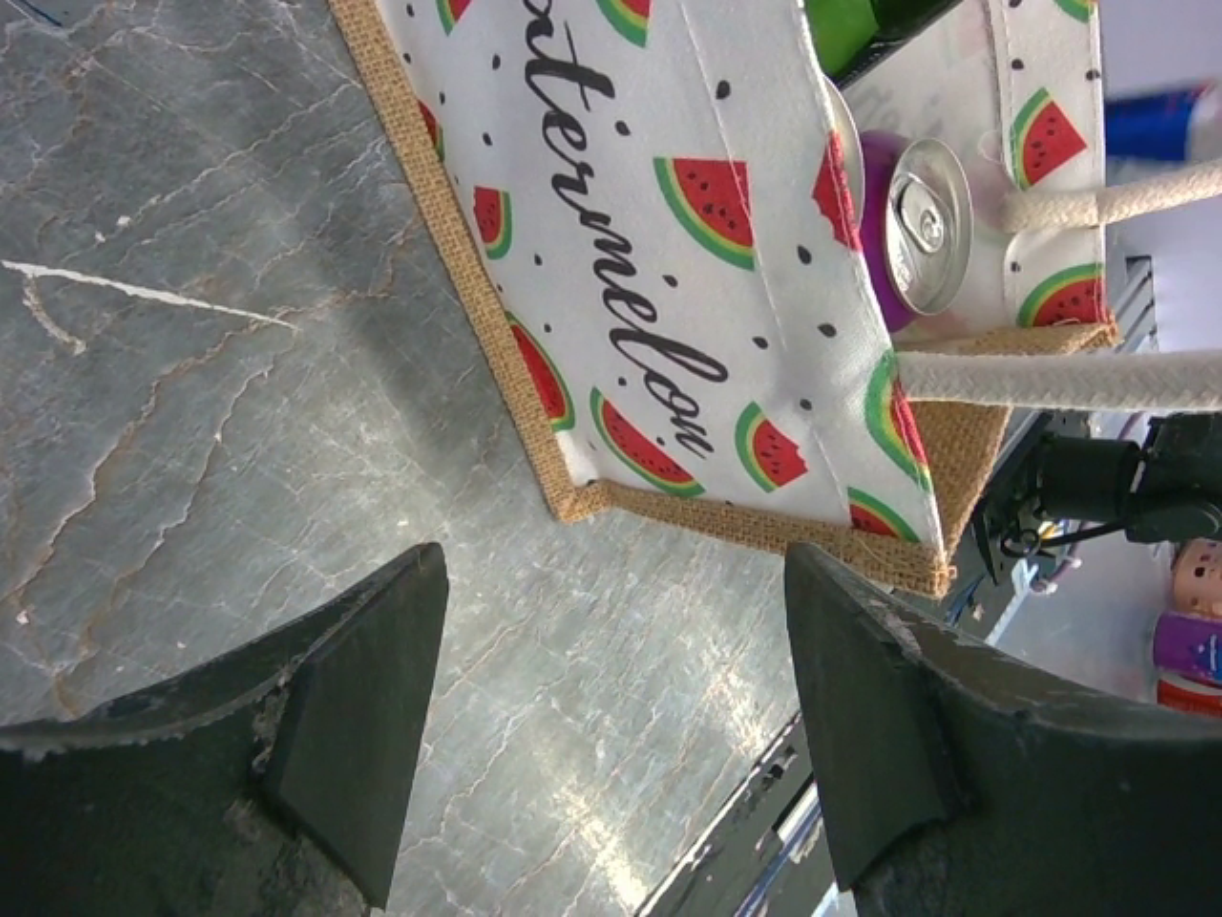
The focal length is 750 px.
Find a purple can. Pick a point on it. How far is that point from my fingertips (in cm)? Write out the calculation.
Where the fingertips would meet: at (610, 553), depth ~ 14.9 cm
Purple can: at (1186, 640), depth ~ 78.3 cm
Forward = object depth - fingertip depth = 78.3 - 14.9 = 63.4 cm
Right of the fingertips ~ 60.3 cm
Down from the fingertips ~ 17.6 cm
Distance = sqrt(forward**2 + right**2 + down**2) = sqrt(63.4**2 + 60.3**2 + 17.6**2) = 89.2 cm
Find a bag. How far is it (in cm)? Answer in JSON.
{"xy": [625, 167], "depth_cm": 17.5}
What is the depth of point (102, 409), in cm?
19.2
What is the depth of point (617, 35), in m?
0.16
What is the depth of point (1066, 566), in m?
0.63
